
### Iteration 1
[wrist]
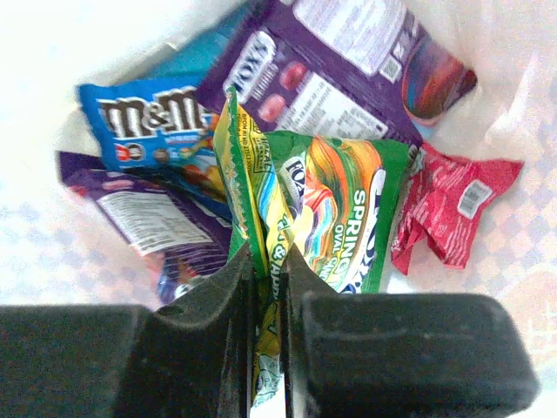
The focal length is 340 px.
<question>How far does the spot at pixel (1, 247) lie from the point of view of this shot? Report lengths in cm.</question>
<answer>17.2 centimetres.</answer>

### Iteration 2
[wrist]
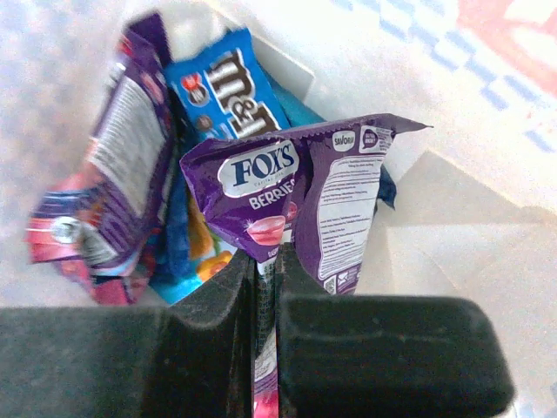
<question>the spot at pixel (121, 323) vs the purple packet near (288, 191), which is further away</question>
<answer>The purple packet near (288, 191).</answer>
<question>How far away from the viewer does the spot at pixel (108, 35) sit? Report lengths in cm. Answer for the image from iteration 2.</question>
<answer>19.2 centimetres.</answer>
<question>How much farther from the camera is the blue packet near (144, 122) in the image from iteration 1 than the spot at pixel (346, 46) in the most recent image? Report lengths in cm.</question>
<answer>3.1 centimetres.</answer>
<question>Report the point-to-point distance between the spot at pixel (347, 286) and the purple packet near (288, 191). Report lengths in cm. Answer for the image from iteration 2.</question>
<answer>6.8 centimetres.</answer>
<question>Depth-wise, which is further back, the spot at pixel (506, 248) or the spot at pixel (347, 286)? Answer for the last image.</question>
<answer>The spot at pixel (506, 248).</answer>
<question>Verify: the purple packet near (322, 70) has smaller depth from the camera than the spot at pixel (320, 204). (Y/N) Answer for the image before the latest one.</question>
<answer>N.</answer>
